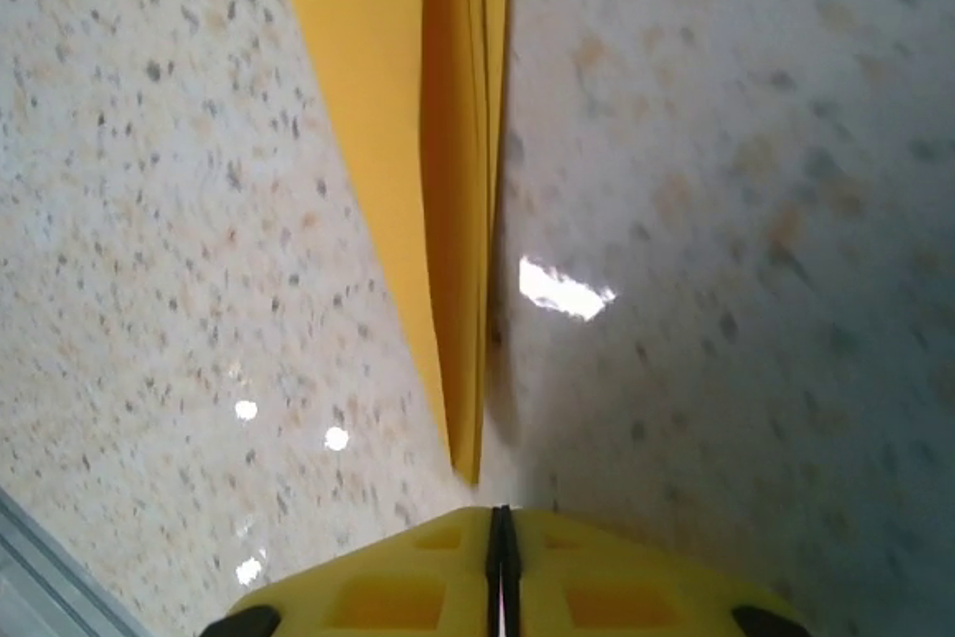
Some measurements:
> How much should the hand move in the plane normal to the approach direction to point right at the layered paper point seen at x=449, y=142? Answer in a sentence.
To center the layered paper point seen at x=449, y=142 on the tool axis, the gripper moves 0.7 centimeters left and 5.5 centimeters up.
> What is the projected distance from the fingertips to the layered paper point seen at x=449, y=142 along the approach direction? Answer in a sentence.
The remaining forward travel before the fingers are even with the layered paper point seen at x=449, y=142 is 1.0 centimeters.
